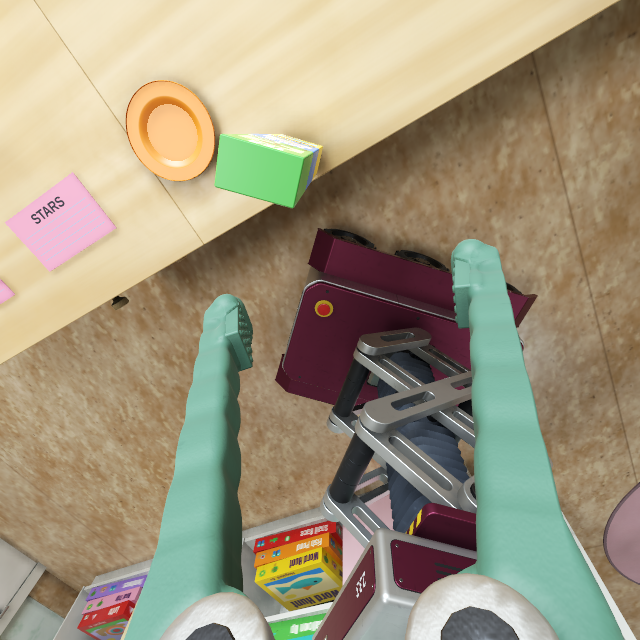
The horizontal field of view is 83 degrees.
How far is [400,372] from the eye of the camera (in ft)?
2.48

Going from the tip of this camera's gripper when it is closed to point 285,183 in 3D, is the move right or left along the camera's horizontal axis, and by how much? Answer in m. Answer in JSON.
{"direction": "left", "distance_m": 0.033}

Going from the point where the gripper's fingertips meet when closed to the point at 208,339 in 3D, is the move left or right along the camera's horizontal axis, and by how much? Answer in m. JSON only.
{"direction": "left", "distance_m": 0.057}

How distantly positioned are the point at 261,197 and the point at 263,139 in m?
0.06

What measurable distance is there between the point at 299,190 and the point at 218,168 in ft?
0.17

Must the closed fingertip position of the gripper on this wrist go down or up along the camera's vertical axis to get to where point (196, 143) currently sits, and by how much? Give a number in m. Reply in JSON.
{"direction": "up", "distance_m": 0.187}

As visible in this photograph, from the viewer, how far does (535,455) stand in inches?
2.50

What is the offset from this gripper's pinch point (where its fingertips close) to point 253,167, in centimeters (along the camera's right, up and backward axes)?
(-5.1, 7.6, -4.0)

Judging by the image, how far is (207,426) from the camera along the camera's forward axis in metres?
0.09

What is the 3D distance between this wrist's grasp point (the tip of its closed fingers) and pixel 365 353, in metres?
0.60

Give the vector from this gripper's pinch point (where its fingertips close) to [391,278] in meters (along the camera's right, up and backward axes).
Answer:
(0.178, 0.097, -0.787)

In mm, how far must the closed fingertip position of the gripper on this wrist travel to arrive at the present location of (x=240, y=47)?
345

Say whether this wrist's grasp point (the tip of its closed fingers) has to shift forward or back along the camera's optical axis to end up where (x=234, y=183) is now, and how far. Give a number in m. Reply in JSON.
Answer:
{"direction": "forward", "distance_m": 0.044}

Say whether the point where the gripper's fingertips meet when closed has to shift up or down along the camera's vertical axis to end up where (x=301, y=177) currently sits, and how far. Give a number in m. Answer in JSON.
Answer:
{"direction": "up", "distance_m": 0.073}

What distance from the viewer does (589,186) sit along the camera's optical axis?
3.323 ft

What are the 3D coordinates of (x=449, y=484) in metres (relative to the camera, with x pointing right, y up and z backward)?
(0.190, -0.241, -0.528)

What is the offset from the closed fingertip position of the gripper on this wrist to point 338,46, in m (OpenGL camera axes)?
(0.007, 0.264, -0.193)

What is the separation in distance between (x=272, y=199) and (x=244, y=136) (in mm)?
50

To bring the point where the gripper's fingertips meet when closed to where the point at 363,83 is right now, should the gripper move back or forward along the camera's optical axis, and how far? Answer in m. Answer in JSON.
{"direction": "forward", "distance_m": 0.206}

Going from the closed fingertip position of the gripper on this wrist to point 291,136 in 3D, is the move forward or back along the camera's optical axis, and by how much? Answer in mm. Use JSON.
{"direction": "forward", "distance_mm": 233}
